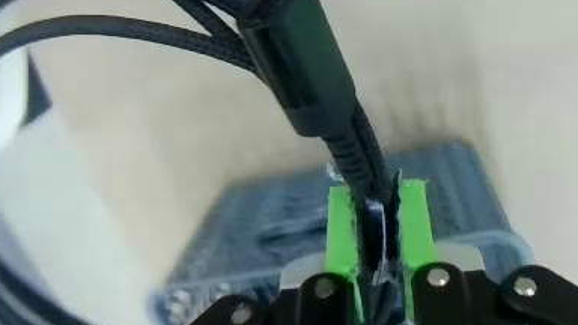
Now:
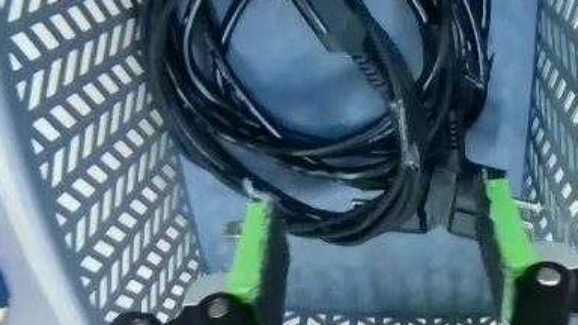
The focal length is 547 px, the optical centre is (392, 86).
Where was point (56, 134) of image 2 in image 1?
out of view
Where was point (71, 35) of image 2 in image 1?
hidden
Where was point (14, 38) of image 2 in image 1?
out of view
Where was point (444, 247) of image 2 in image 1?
out of view
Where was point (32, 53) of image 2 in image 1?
out of view
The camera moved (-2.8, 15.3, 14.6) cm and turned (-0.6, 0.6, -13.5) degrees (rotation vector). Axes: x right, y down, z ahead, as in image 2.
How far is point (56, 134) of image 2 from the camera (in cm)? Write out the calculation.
Same point in image 1: out of view, so can't triangulate
Estimated depth ≈ 19.5 cm
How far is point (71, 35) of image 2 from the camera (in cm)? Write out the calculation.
Same point in image 1: hidden, so can't triangulate
Estimated depth ≈ 20.4 cm
